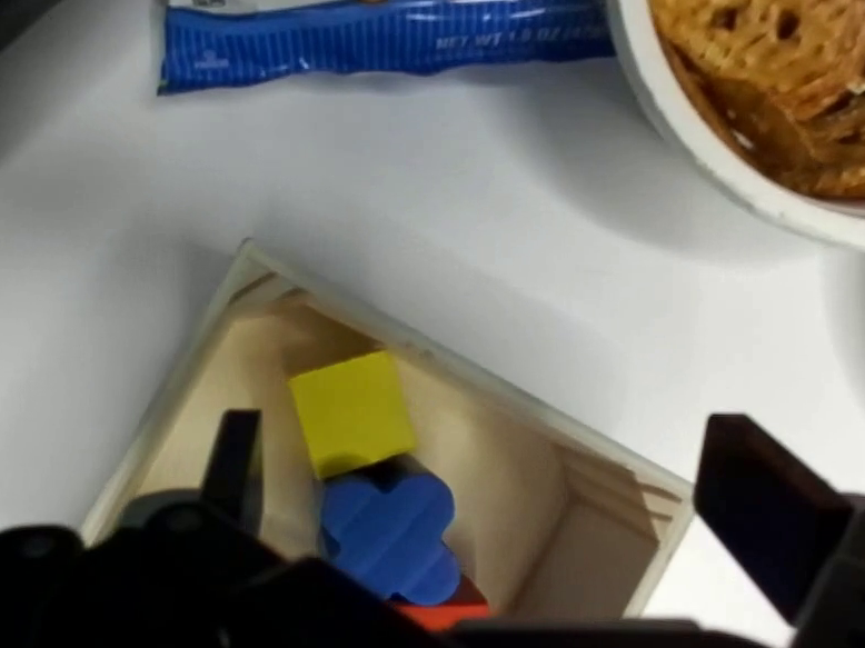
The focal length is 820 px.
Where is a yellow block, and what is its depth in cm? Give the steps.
Location: (354, 418)
Edges: (339, 364), (368, 465)
Span in the image = sqrt((368 - 339)^2 + (465 - 364)^2) = 105 px
Physical span ≈ 2.9 cm
Depth = focal length * physical span / span in the image = 820 * 2.9 / 105 = 22.6 cm
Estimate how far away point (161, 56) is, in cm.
25.6
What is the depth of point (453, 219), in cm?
26.2
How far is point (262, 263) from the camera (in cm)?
21.3
